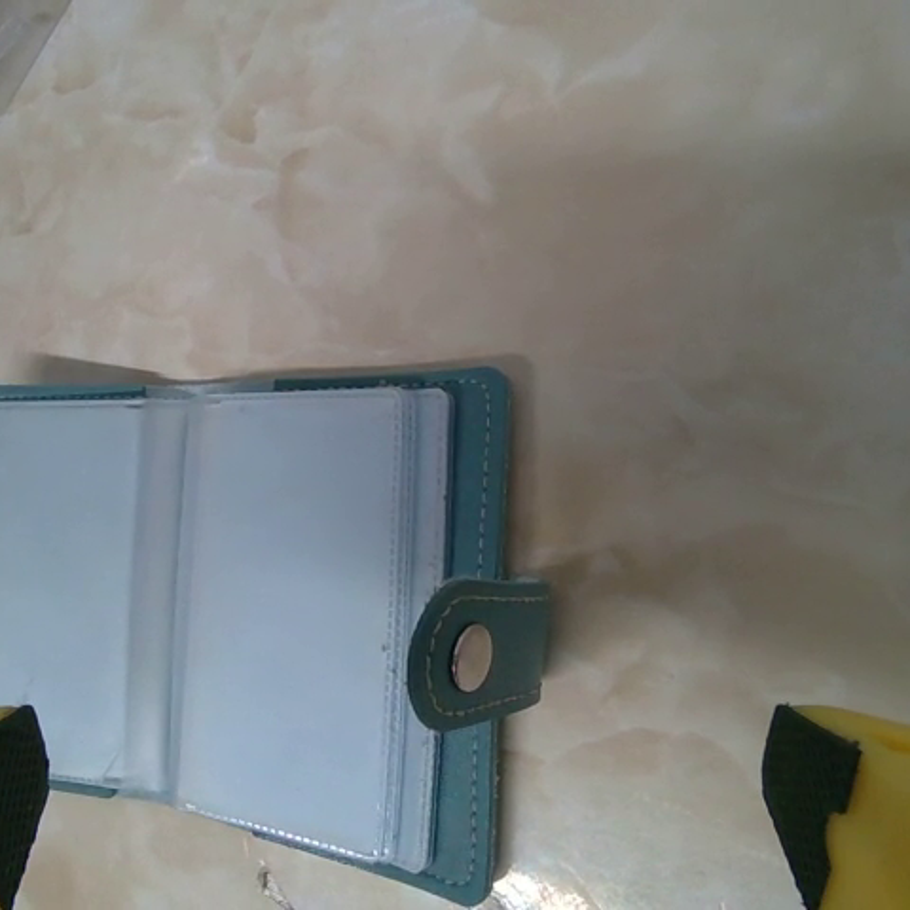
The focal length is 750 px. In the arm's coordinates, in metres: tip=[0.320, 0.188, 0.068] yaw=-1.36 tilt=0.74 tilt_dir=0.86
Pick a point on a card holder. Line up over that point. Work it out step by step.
Card holder: at (425, 835)
Spot straight below the gripper: (522, 690)
Gap right in the image ≈ -0.023 m
Gap up in the image ≈ -0.031 m
Image right, in the arm's axes = (cos(yaw), sin(yaw)) = (cos(-1.36), sin(-1.36)) = (0.209, -0.978)
Image up, in the arm's axes = (-sin(yaw), cos(yaw)) = (0.978, 0.209)
Move = gap right · image right + gap up · image up = -0.023 · (0.209, -0.978) + (-0.031) · (0.978, 0.209) = (-0.035, 0.016) m
Goal = tip + move = (0.320, 0.188) + (-0.035, 0.016) = (0.285, 0.204) m
Distance to move = √((-0.035)² + 0.016²) = 0.038 m
Lined up to begin with (within 0.02 m)? 0.038 ≥ 0.02, so no
